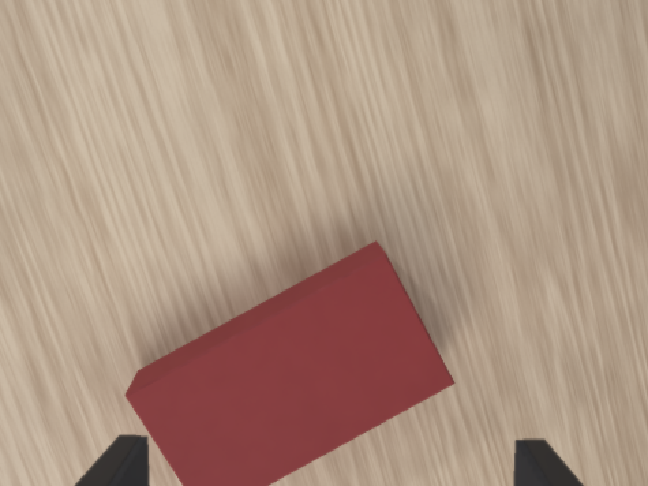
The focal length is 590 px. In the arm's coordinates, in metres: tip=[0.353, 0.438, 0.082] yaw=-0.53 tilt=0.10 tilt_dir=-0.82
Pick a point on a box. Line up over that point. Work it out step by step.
Box: at (288, 380)
Going straight down, the gripper lands at: (310, 339)
Gap right in the picture: about -0.008 m
Gap up in the picture: about -0.014 m
Picture right, in the arm's axes = (cos(yaw), sin(yaw)) = (cos(-0.53), sin(-0.53)) = (0.863, -0.506)
Picture up, in the arm's axes = (-sin(yaw), cos(yaw)) = (0.506, 0.863)
Move = gap right * picture right + gap up * picture up = -0.008 * (0.863, -0.506) + (-0.014) * (0.506, 0.863) = (-0.014, -0.008) m
New position = tip + move = (0.353, 0.438) + (-0.014, -0.008) = (0.339, 0.430) m
Distance to move = sqrt((-0.014)^2 + (-0.008)^2) = 0.016 m
Lined up to begin with (within 0.02 m)? 0.016 < 0.02, so yes
